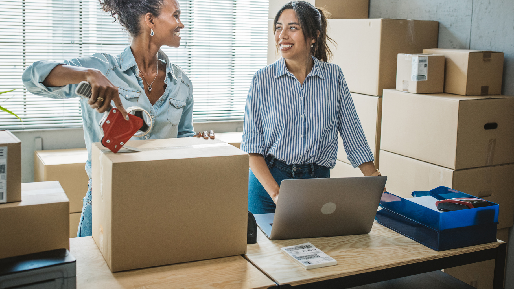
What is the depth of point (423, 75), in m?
2.54
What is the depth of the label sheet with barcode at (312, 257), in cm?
137.8
